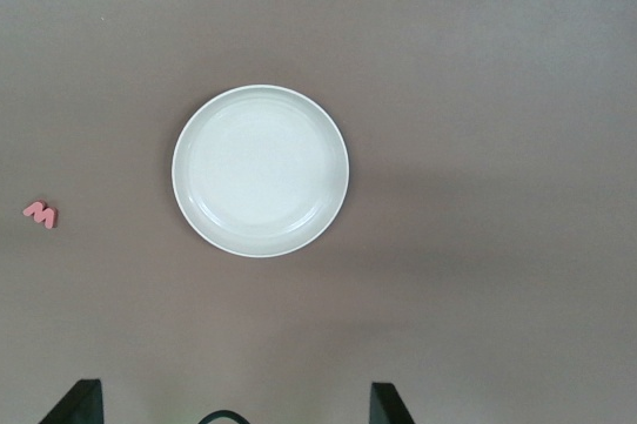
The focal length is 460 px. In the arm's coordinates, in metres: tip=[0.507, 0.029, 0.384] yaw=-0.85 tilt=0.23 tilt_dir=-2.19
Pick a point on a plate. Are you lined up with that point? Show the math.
Plate: pixel (261, 160)
Where the gripper would land: (240, 168)
Gap right in the picture ≈ 0.026 m
Gap up in the picture ≈ 0.009 m
Picture right, in the arm's axes = (cos(yaw), sin(yaw)) = (cos(-0.85), sin(-0.85)) = (0.660, -0.751)
Picture up, in the arm's axes = (-sin(yaw), cos(yaw)) = (0.751, 0.660)
Move = gap right · picture right + gap up · picture up = 0.026 · (0.660, -0.751) + 0.009 · (0.751, 0.660) = (0.024, -0.014) m
Target = tip + move = (0.507, 0.029) + (0.024, -0.014) = (0.531, 0.015) m
Distance to move = √(0.024² + (-0.014)²) = 0.028 m
Lined up (within 0.02 m)? 0.028 ≥ 0.02, so no
